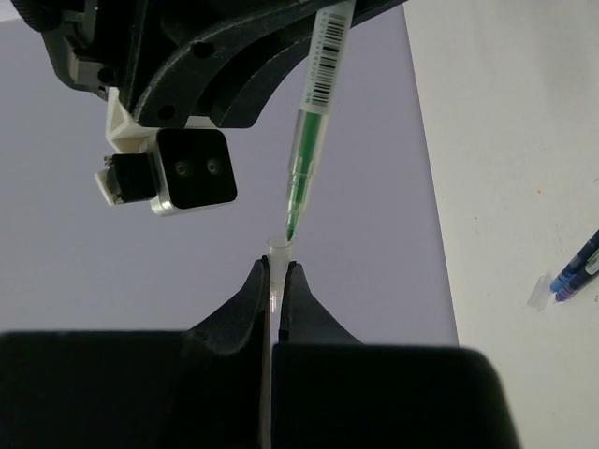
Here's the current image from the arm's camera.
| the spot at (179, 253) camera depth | 0.657 metres. |
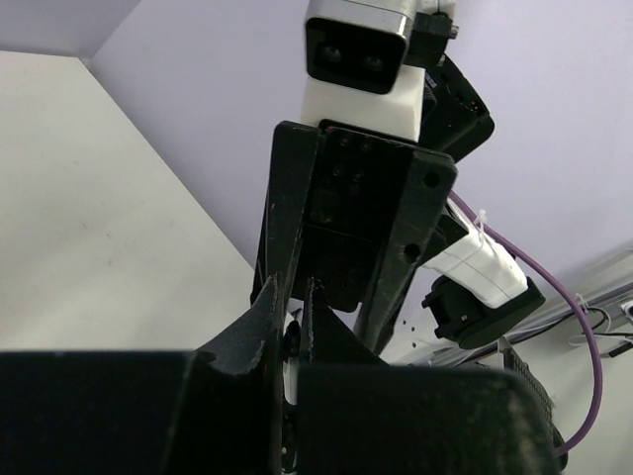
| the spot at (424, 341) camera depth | 0.544 metres. |
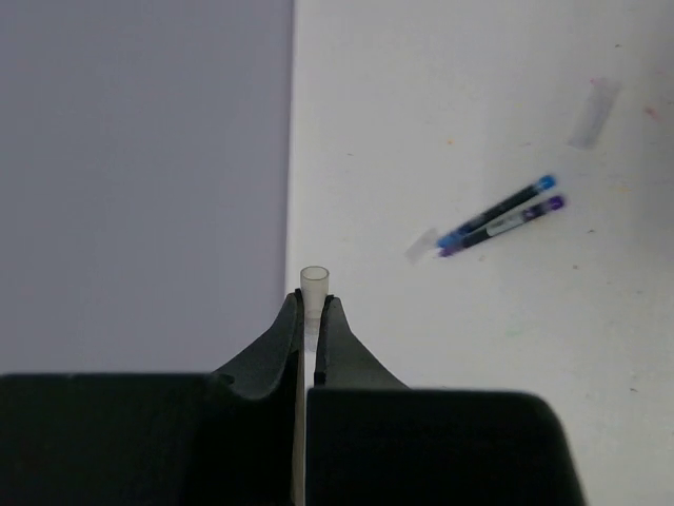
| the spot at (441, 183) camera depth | 0.376 metres. |
